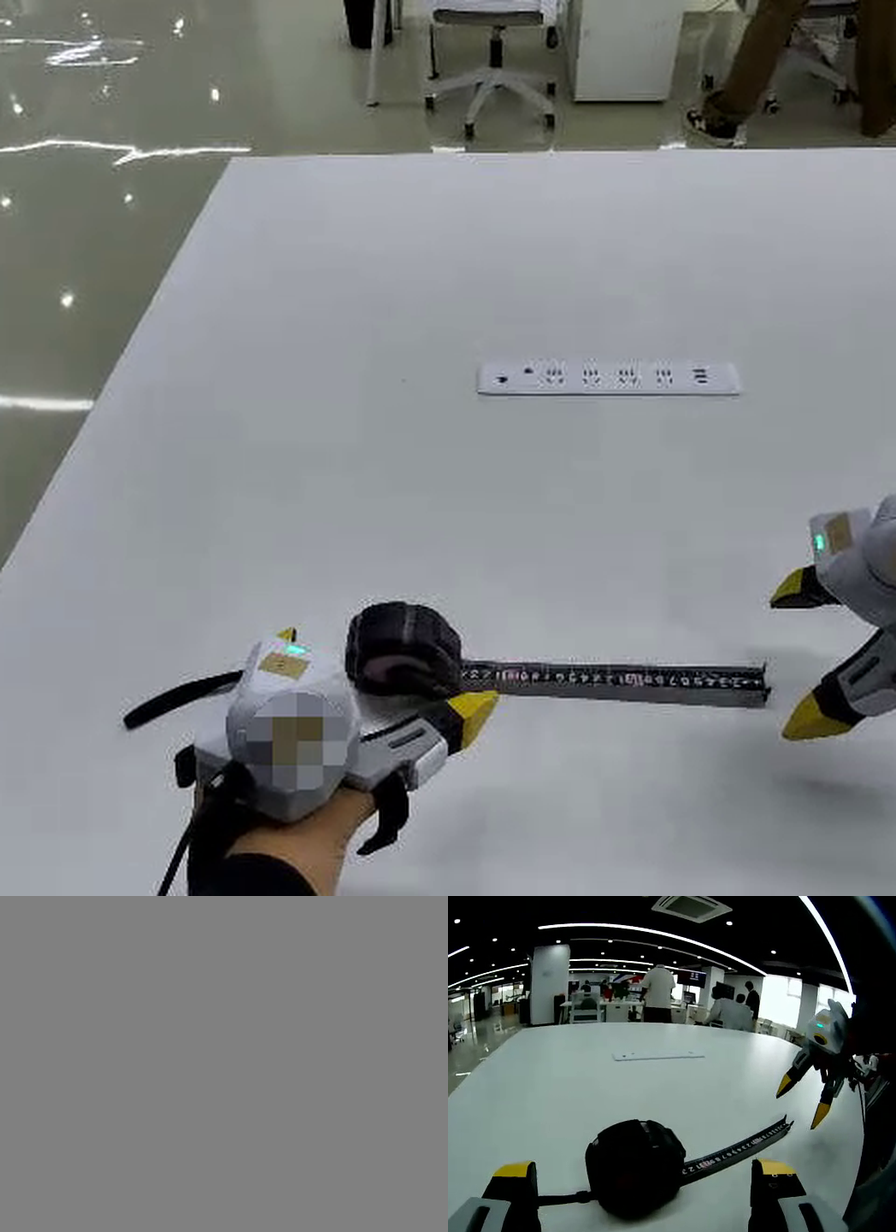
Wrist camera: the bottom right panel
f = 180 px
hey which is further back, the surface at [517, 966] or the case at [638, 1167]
the surface at [517, 966]
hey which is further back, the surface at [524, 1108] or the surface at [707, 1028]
the surface at [707, 1028]
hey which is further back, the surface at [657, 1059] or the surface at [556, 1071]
the surface at [657, 1059]
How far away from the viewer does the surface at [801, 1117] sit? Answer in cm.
31.4 cm
